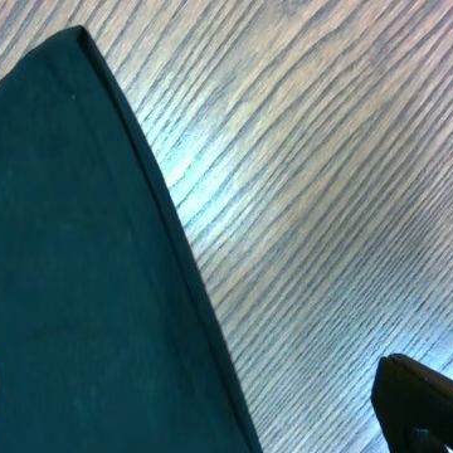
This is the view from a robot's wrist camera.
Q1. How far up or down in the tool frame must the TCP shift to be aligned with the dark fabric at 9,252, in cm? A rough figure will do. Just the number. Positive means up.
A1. -4

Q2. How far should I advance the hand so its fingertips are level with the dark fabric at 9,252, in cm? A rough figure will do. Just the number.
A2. 13

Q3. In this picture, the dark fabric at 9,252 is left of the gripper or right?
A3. left

